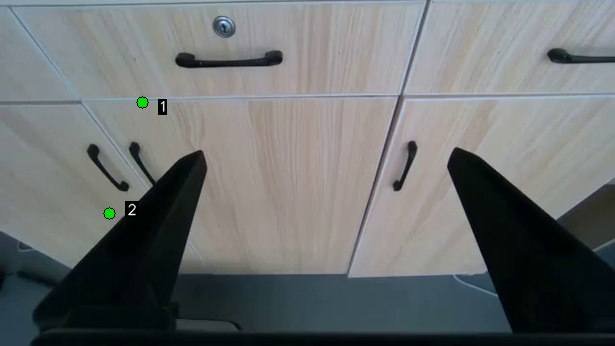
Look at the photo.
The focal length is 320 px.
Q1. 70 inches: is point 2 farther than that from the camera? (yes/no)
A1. No

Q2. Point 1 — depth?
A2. 17.7 inches

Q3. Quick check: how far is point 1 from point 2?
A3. 17.7 inches

